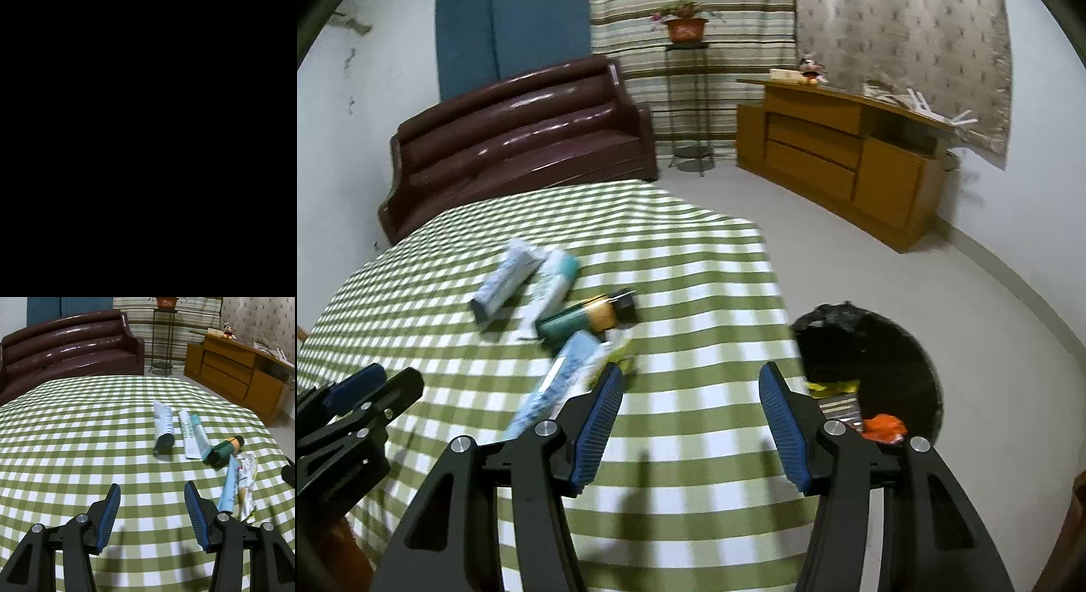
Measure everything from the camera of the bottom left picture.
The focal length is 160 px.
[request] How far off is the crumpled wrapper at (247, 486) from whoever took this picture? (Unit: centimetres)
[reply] 15.1
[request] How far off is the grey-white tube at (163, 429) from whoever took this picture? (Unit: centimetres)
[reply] 19.8
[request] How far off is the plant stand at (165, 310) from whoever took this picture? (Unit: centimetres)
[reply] 140.6
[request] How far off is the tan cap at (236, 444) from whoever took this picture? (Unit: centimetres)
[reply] 19.8
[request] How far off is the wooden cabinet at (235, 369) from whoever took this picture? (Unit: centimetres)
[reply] 129.8
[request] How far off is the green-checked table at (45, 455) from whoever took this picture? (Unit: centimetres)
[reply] 20.4
